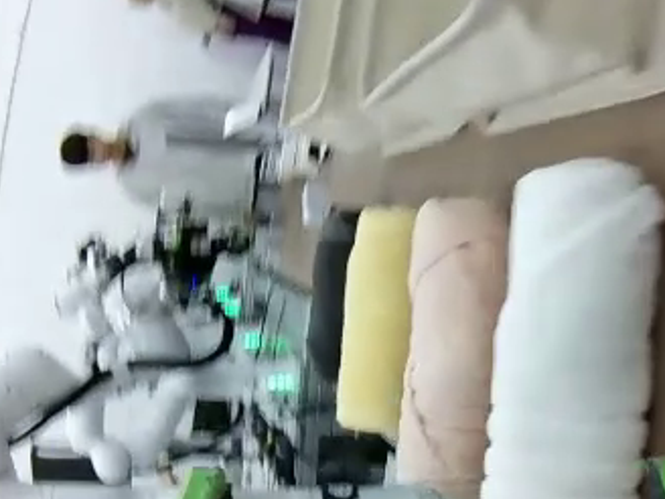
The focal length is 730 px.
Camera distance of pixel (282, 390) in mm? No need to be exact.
2246 mm
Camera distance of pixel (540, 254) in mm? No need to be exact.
356 mm
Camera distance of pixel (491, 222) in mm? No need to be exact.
514 mm
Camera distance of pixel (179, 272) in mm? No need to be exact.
1154 mm
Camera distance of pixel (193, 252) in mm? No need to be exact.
1145 mm
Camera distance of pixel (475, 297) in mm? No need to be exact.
506 mm
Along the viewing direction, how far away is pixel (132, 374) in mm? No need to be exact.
1161 mm
